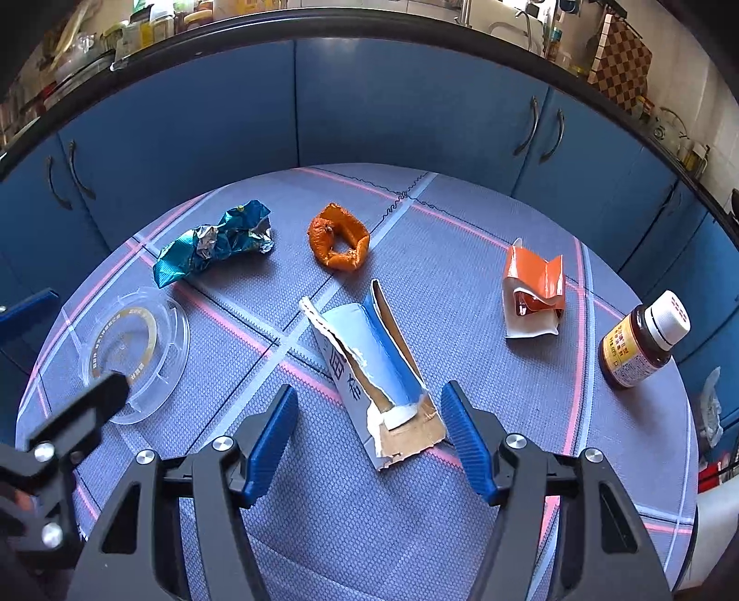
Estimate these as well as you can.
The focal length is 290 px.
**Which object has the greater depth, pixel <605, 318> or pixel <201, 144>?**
pixel <201, 144>

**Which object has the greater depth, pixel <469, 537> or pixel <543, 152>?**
pixel <543, 152>

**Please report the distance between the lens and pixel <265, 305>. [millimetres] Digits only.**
153

